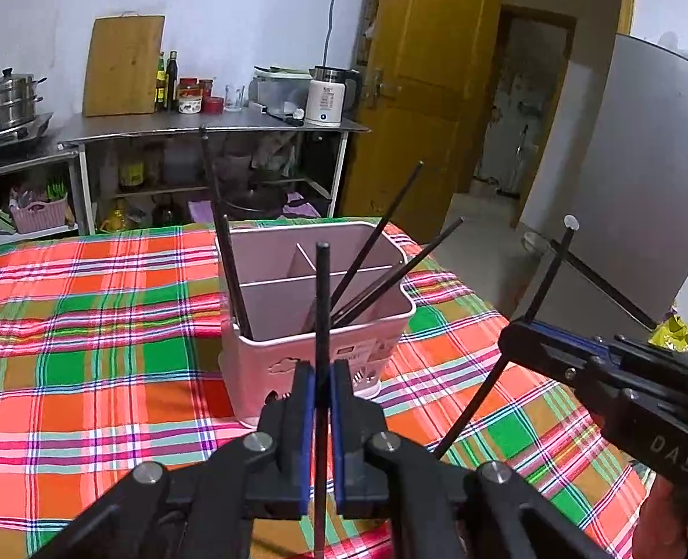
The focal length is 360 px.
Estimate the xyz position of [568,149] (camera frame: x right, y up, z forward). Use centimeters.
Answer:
(180.7, 102.3, 231.3)

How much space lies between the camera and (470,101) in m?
1.74

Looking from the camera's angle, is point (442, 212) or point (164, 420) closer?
point (164, 420)

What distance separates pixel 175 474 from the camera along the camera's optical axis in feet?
0.21

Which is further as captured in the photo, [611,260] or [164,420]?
[611,260]

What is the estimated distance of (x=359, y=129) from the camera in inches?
53.47

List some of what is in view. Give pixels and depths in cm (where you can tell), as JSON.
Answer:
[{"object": "grey fridge", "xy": [661, 204]}, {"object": "plaid cloth", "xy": [63, 373], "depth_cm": 25.8}, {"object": "steel counter", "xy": [211, 124]}, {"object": "pink utensil basket", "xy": [280, 362], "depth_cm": 24.7}]

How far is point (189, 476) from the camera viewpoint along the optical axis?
6.4cm

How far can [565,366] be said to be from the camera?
12.5 centimetres

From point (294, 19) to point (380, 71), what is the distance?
49.6 centimetres

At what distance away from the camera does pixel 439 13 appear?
1.30 metres

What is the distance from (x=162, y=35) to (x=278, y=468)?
164.0 cm

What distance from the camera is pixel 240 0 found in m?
1.16

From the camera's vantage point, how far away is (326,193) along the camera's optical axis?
5.114ft

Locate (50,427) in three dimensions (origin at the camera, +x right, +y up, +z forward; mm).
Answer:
(-252, -130, 211)

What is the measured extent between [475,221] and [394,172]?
1.36 metres

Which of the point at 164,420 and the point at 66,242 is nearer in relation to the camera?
the point at 164,420

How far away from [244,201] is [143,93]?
649 millimetres
